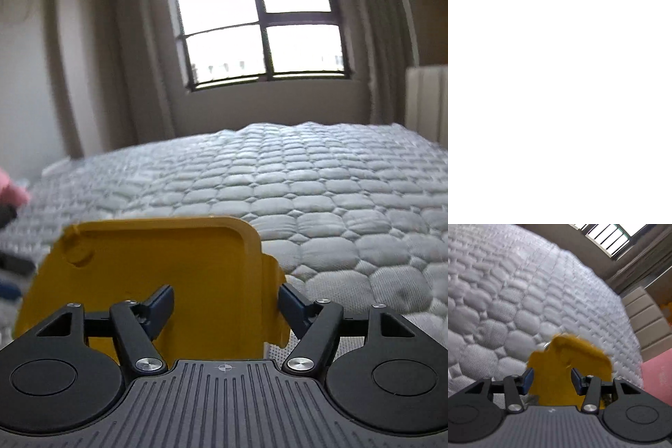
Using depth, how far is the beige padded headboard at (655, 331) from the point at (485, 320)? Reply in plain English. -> I'd say 43.7 inches.
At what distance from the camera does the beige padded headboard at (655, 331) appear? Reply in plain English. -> It's about 32.8 inches away.
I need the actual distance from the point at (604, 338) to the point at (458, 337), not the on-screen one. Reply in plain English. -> Looks like 20.1 inches.
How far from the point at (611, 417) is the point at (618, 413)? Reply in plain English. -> Looks like 0.2 inches.
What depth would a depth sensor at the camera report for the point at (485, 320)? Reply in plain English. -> 9.5 inches, roughly.
